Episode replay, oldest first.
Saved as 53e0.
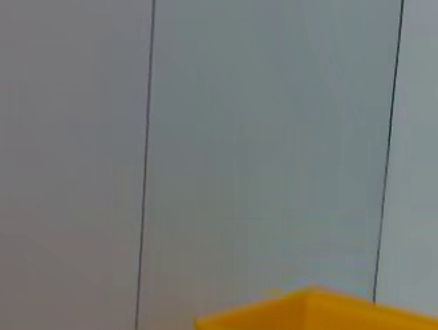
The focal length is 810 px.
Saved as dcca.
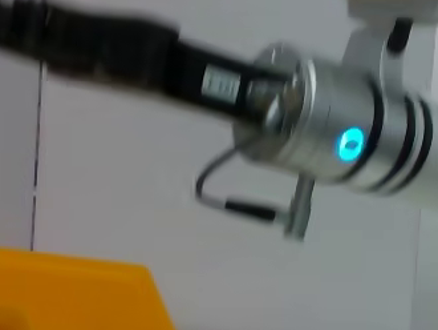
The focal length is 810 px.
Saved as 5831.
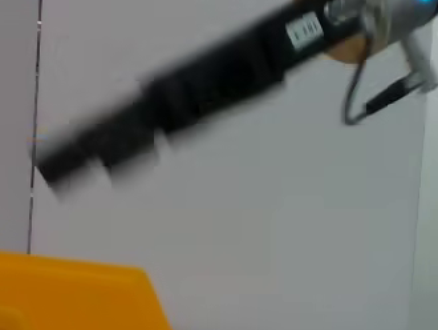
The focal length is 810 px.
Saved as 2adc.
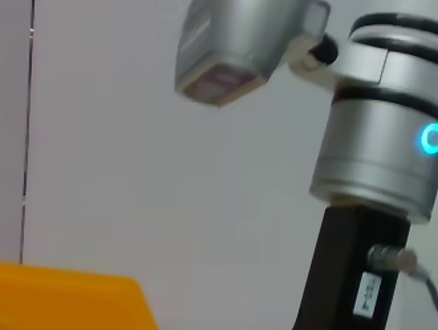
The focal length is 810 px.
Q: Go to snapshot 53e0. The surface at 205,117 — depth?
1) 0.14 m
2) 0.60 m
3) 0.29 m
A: 2) 0.60 m
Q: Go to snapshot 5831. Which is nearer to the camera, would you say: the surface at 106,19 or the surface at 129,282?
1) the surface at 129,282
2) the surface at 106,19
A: 1) the surface at 129,282
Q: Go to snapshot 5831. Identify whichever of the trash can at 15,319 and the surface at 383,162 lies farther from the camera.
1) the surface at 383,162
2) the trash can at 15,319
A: 1) the surface at 383,162
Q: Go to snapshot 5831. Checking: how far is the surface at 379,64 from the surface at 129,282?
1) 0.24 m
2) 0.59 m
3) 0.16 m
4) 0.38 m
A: 4) 0.38 m
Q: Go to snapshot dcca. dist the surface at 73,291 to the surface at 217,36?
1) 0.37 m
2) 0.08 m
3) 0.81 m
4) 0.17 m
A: 1) 0.37 m
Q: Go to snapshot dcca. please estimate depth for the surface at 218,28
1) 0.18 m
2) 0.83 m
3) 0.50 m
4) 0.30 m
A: 2) 0.83 m
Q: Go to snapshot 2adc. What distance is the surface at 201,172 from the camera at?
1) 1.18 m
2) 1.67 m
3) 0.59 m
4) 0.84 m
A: 4) 0.84 m
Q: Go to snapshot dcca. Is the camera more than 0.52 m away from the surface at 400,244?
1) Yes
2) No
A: 1) Yes
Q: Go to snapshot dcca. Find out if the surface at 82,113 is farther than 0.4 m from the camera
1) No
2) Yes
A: 2) Yes
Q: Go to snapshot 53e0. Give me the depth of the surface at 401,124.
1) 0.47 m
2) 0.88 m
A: 2) 0.88 m
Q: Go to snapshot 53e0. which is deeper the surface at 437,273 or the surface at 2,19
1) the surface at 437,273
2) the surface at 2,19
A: 1) the surface at 437,273
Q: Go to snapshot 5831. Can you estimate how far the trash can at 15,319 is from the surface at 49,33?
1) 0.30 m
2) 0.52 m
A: 2) 0.52 m
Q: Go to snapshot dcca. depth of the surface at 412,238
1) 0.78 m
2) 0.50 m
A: 1) 0.78 m
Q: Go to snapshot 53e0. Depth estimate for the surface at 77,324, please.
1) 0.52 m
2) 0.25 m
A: 1) 0.52 m
